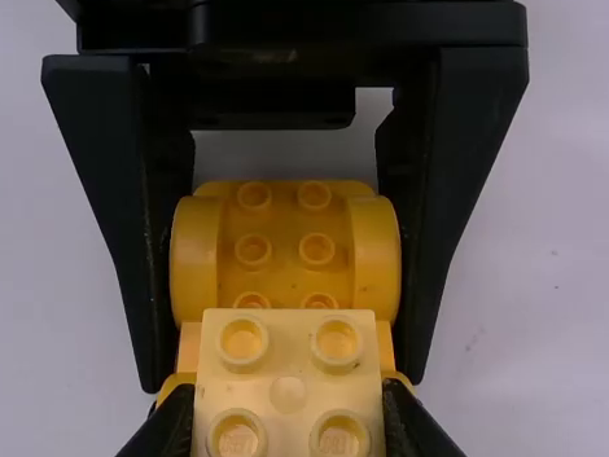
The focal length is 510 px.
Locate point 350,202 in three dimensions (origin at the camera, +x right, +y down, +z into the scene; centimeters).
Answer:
(1.1, -0.6, 12.6)

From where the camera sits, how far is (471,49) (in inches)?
3.98

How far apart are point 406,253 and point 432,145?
0.087ft

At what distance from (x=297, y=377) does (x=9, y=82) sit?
173 millimetres

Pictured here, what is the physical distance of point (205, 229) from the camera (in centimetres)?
11.8

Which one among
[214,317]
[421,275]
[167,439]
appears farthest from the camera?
[421,275]

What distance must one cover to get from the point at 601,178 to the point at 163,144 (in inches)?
5.84

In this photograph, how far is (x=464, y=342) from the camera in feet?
0.479

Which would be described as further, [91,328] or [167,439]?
[91,328]

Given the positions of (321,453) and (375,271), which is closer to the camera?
(321,453)

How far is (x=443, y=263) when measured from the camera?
0.116 meters

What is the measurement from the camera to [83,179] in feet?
0.343

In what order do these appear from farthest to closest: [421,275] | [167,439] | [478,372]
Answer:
1. [478,372]
2. [421,275]
3. [167,439]

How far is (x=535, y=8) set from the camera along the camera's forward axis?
0.226 m

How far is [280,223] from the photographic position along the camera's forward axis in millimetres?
128

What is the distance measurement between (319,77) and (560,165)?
0.331ft

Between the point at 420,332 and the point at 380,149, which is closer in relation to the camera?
the point at 420,332

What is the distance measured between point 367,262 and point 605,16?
0.188m

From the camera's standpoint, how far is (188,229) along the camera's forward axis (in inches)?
4.64

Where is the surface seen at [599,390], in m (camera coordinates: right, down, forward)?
(0.080, 0.044, 0.141)

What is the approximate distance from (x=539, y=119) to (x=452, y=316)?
0.090 m

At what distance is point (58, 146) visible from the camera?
176mm

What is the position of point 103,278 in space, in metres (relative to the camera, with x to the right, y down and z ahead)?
(-0.061, 0.015, 0.151)
